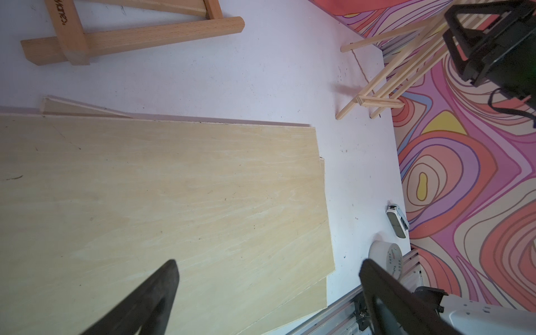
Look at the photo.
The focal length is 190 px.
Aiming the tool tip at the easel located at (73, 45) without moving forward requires 20 centimeters to the left and 10 centimeters up.
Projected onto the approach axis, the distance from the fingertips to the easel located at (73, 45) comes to 16 centimeters.
